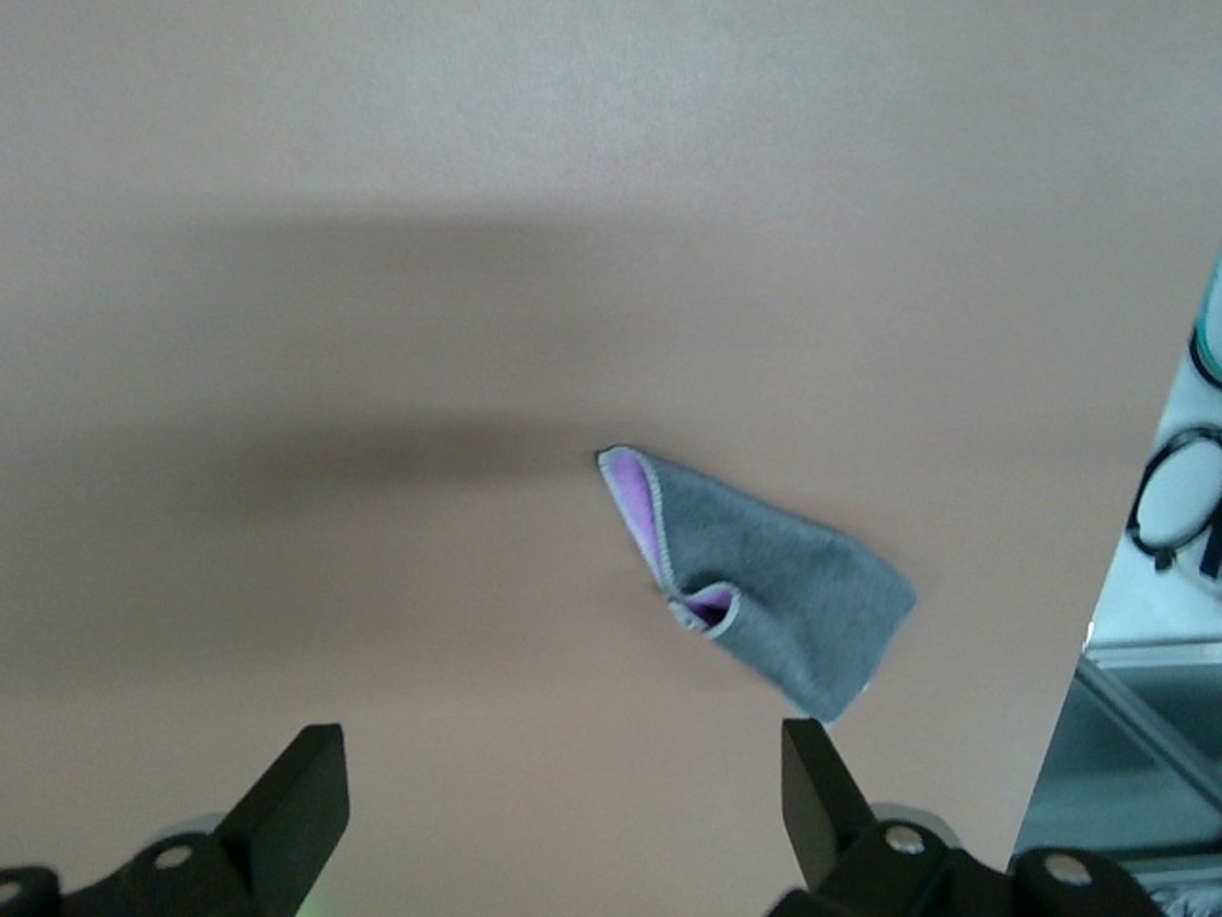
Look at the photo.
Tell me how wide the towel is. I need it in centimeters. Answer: About 8.6 cm, judging by the image.
